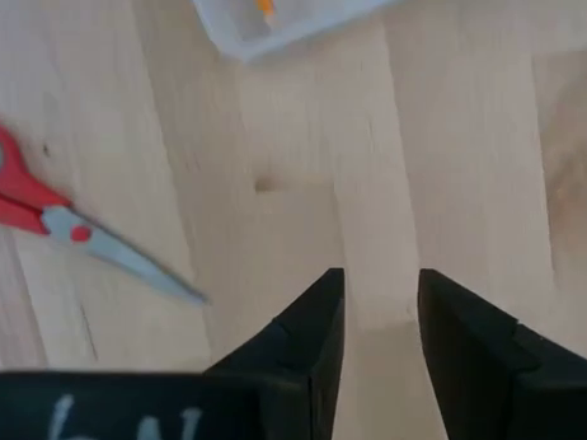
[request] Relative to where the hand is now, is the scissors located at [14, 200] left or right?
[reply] Left.
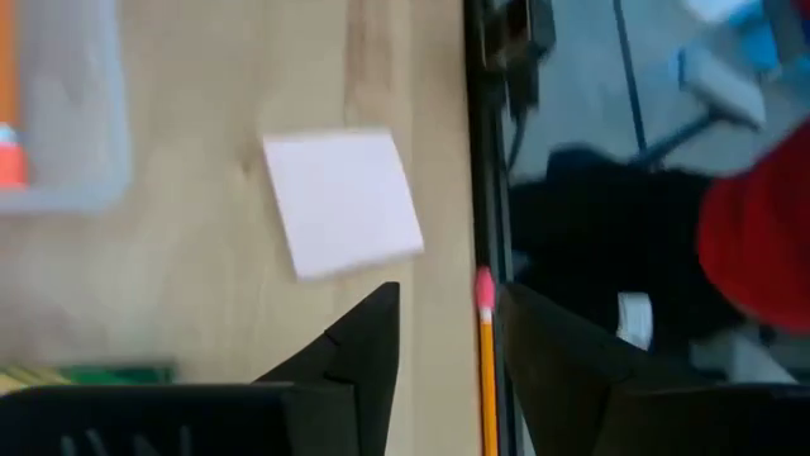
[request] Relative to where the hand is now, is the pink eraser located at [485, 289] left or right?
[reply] Right.
